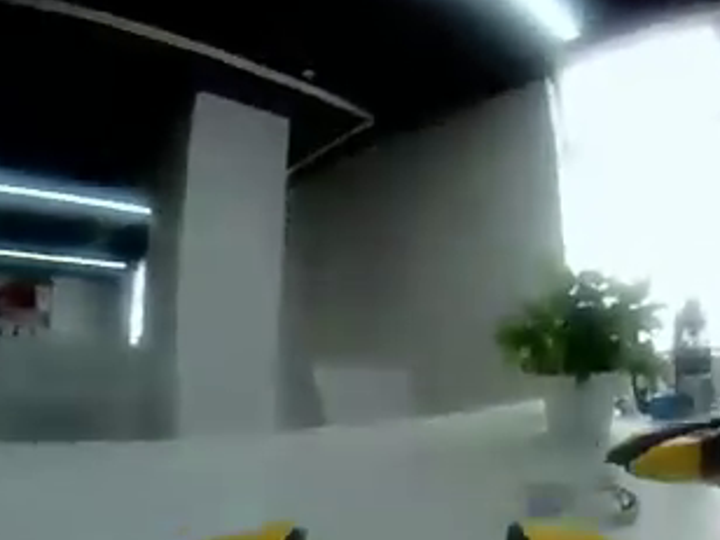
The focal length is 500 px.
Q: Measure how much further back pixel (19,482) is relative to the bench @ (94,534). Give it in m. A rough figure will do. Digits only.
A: 0.1
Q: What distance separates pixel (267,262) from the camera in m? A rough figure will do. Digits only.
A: 3.1
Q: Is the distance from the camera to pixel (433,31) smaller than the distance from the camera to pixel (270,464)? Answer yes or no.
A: No
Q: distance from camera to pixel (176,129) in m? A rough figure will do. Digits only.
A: 3.1
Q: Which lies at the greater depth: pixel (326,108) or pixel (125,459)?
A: pixel (326,108)
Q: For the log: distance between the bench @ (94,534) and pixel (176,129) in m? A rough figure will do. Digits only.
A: 3.1
